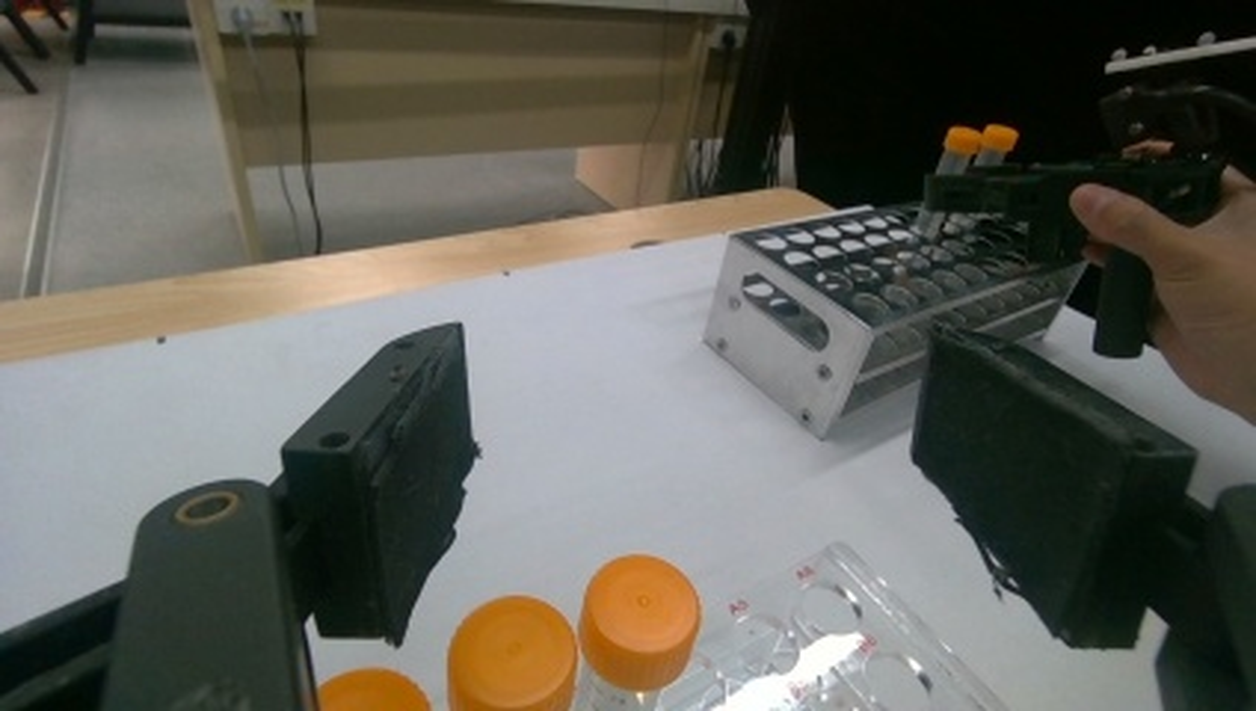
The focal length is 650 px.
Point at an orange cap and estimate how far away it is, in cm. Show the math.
Pixel: (644, 608)
Opposite edges: (584, 609), (694, 637)
Apparent size = sqrt((694 - 584)^2 + (637 - 609)^2) = 114 px
True size: about 1.9 cm
Depth = focal length * true size / apparent size = 650 * 1.9 / 114 = 10.8 cm
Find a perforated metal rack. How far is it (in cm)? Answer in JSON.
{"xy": [833, 288], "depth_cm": 33.3}
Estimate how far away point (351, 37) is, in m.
1.319
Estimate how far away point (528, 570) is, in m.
0.254
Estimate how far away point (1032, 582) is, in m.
0.081
